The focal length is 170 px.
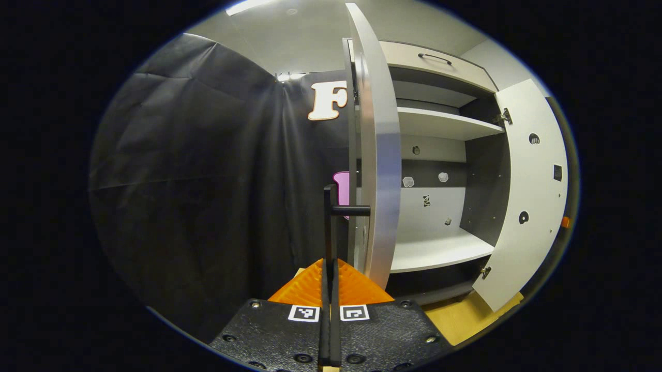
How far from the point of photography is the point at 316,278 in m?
0.103

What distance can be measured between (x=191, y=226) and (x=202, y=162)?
22.9cm

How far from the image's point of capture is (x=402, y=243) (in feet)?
1.797

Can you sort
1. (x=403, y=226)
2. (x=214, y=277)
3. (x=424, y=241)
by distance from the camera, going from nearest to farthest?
(x=214, y=277) → (x=424, y=241) → (x=403, y=226)

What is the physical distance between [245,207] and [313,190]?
16.28 inches

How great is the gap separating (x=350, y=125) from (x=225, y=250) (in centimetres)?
59.1

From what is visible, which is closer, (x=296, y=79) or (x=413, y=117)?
(x=413, y=117)

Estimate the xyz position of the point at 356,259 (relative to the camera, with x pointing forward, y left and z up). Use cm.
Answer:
(34.1, -5.8, -18.2)

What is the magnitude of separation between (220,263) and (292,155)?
73.5 cm

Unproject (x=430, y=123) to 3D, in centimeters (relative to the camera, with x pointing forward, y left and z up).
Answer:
(36.7, -27.5, 20.6)

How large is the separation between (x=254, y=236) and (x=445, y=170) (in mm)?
883

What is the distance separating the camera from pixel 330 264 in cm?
12.5

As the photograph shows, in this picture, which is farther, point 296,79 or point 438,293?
point 296,79

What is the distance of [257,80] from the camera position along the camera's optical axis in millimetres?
637

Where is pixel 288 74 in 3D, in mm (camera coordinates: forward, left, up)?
(885, 303, 925)

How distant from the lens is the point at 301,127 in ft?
2.957

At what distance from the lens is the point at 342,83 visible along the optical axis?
2.707ft

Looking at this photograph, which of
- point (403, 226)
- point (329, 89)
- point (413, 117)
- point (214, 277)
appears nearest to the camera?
point (413, 117)

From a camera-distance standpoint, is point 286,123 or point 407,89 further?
point 286,123

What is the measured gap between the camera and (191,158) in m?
0.362

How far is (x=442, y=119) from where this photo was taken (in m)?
0.312

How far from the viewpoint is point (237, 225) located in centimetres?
54.2

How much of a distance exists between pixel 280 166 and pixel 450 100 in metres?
0.917
